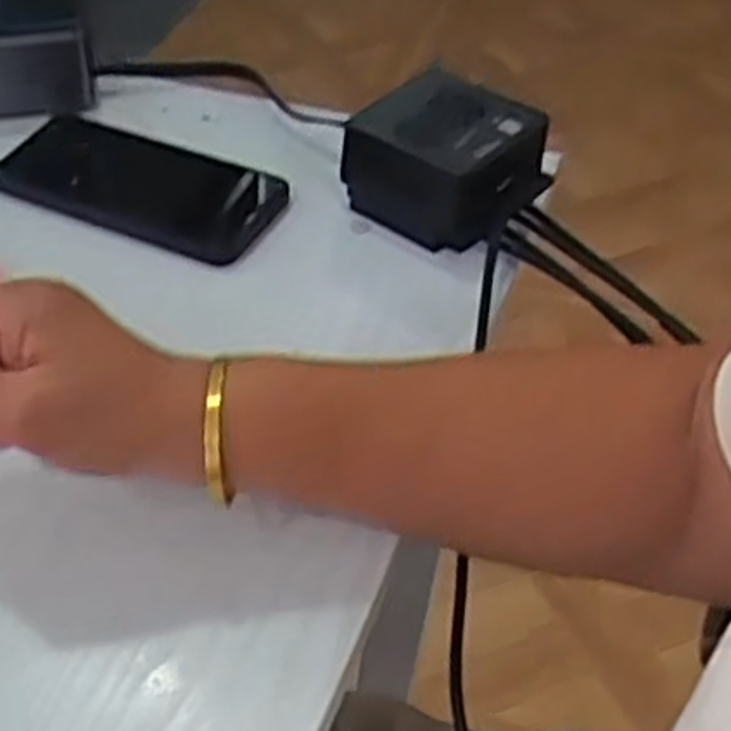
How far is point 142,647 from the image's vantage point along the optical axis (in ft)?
1.226

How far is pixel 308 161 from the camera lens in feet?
1.963

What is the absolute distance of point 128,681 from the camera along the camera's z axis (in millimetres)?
361

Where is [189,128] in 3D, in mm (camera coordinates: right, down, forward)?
(-109, -142, 641)

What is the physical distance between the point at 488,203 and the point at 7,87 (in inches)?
11.52

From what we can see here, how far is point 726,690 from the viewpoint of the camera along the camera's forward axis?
0.281m

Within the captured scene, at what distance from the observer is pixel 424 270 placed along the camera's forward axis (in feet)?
1.803

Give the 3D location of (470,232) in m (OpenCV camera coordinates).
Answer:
(0.050, -0.066, 0.562)

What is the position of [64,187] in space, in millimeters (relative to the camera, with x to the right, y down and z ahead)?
(-167, -98, 571)

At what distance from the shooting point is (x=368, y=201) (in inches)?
21.93

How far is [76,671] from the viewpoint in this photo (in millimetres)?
364

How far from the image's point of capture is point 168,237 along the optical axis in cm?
54.4

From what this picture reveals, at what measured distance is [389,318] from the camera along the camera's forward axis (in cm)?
52.3

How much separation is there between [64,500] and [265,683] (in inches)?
4.99

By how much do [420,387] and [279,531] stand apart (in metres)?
0.081

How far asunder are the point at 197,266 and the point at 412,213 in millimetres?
112

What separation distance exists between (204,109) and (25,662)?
0.395 metres
